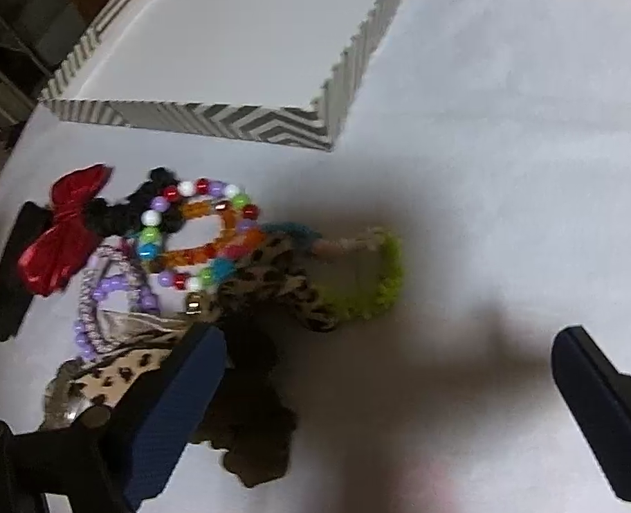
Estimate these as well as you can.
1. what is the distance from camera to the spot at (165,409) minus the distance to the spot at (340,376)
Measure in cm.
Approximately -9.6cm.
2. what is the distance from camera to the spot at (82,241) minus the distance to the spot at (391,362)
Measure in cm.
Approximately 7.1cm.
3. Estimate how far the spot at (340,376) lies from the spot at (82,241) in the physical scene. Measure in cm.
Approximately 18.6cm.
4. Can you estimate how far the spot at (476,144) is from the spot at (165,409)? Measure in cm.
Approximately 18.6cm.
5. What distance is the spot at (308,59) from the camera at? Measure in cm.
Approximately 26.3cm.
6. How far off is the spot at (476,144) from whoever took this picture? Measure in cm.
Approximately 20.0cm.
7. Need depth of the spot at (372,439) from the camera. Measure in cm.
Approximately 16.8cm.
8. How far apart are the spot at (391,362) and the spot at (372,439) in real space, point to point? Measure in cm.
Approximately 3.5cm.
